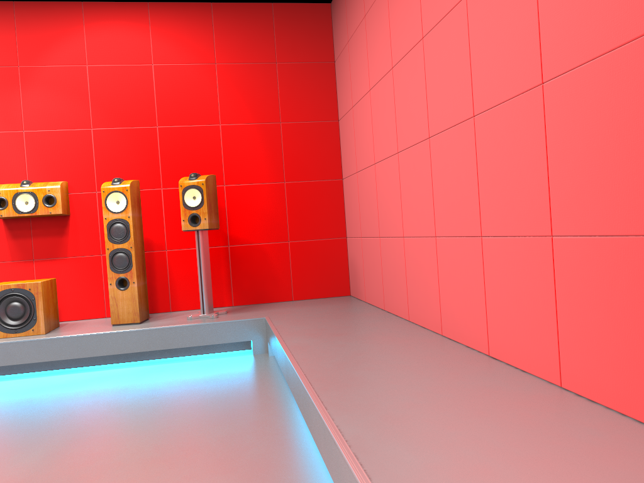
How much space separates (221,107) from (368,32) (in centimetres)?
146

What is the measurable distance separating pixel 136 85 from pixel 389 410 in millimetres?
3668

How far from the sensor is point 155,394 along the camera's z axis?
3016mm

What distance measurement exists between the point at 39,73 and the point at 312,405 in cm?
374

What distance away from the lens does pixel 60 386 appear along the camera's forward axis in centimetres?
334

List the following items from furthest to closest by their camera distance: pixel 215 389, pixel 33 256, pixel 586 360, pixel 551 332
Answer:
pixel 33 256 > pixel 215 389 > pixel 551 332 > pixel 586 360

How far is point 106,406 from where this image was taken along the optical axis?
2854 millimetres

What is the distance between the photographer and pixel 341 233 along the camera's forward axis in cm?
477

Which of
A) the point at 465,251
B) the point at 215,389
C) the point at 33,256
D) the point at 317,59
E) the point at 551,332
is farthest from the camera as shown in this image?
the point at 317,59

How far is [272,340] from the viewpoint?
342cm

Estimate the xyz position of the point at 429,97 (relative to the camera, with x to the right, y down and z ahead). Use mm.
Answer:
(533, -711, 2758)

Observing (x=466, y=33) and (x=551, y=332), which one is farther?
(x=466, y=33)

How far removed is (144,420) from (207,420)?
0.31 m

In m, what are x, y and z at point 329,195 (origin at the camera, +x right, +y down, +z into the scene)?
(0.07, -0.39, 4.75)

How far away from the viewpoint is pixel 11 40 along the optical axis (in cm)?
429

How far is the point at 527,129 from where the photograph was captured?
1.93 meters

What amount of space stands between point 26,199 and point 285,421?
285 centimetres

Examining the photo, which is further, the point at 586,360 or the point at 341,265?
the point at 341,265

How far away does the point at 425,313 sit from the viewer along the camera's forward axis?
9.95 feet

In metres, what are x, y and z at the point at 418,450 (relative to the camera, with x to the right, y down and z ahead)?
(0.24, 0.53, 1.41)

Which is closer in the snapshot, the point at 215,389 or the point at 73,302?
the point at 215,389

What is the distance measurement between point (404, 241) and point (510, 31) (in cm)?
151

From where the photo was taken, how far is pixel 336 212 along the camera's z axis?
187 inches
